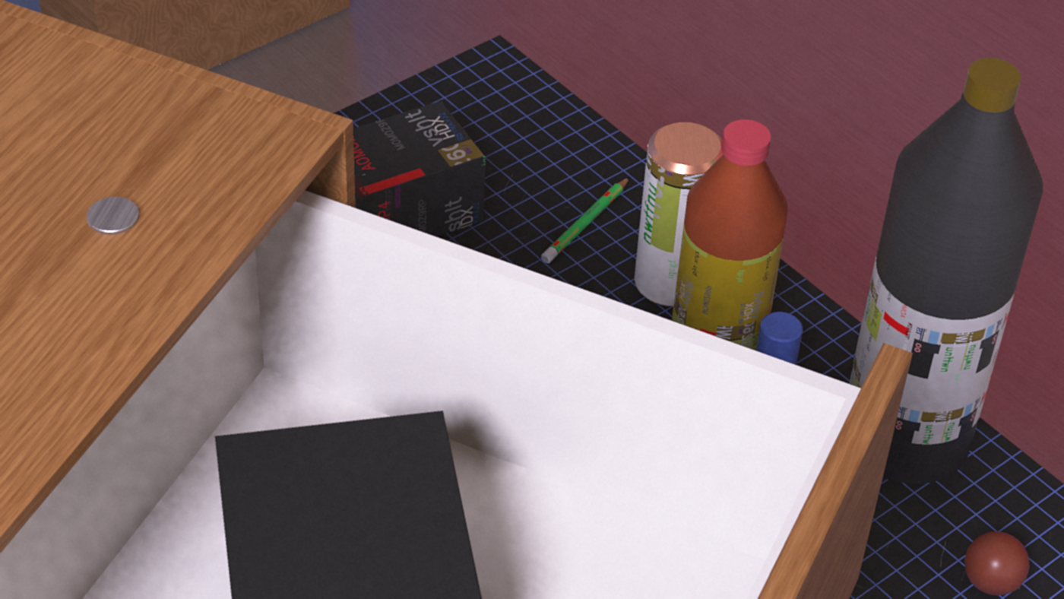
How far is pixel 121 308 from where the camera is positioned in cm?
80.1

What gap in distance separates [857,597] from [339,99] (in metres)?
1.813

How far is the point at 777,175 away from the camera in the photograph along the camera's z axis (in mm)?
2915

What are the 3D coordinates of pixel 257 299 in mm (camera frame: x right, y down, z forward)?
(-126, 0, 957)

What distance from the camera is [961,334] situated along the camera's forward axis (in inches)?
50.45

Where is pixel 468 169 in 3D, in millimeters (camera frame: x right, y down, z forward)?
(-46, -93, 1502)

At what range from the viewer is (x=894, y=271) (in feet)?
4.180

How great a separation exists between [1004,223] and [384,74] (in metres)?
1.907

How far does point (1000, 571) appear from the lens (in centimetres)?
129.2

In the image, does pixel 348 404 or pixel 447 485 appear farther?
pixel 348 404

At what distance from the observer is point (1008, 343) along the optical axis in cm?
270.0

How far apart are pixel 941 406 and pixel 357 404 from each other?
0.491m

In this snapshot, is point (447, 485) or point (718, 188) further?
point (718, 188)

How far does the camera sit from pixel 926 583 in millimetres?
1323

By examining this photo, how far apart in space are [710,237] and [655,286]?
0.436 feet

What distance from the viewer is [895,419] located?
83.8 cm

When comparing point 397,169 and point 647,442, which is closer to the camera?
point 647,442
